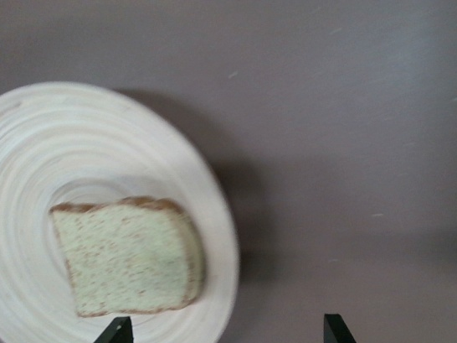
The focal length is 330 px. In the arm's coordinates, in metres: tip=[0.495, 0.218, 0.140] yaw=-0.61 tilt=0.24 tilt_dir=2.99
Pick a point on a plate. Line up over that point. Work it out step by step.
Plate: pixel (60, 142)
Spot straight below the gripper: (270, 233)
Gap right in the picture ≈ -0.191 m
Gap up in the picture ≈ 0.085 m
Picture right, in the arm's axes = (cos(yaw), sin(yaw)) = (cos(-0.61), sin(-0.61)) = (0.820, -0.573)
Picture up, in the arm's axes = (-sin(yaw), cos(yaw)) = (0.573, 0.820)
Move = gap right × picture right + gap up × picture up = -0.191 × (0.820, -0.573) + 0.085 × (0.573, 0.820) = (-0.108, 0.179) m
Target = tip + move = (0.495, 0.218) + (-0.108, 0.179) = (0.387, 0.397) m
Distance to move = √((-0.108)² + 0.179²) = 0.209 m
Already lined up (within 0.02 m)? 0.209 ≥ 0.02, so no
